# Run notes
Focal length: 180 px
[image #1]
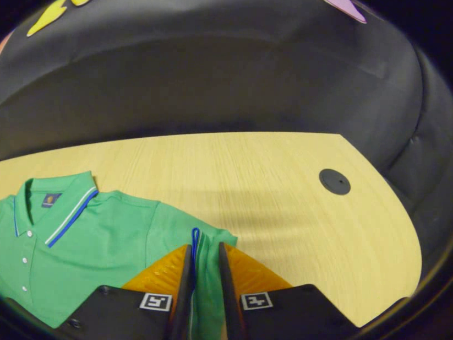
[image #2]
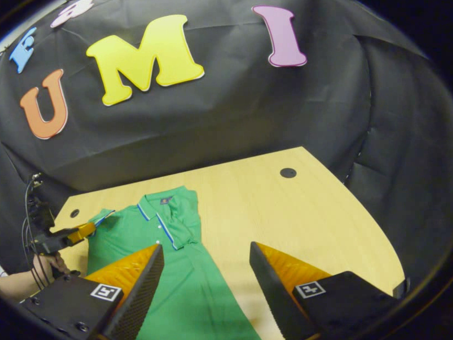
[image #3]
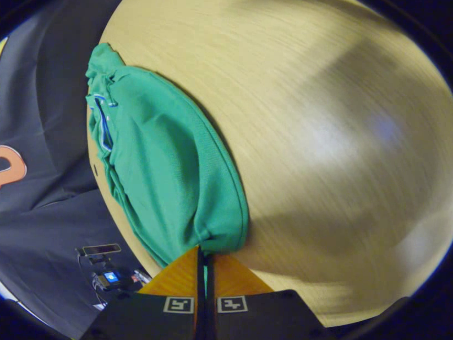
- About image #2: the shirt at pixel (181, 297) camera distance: 9.8 inches.
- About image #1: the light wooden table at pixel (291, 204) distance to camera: 7.5 inches.
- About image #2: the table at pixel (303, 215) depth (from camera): 16.1 inches.
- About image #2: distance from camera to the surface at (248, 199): 19.6 inches.
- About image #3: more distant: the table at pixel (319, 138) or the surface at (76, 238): The surface at (76, 238).
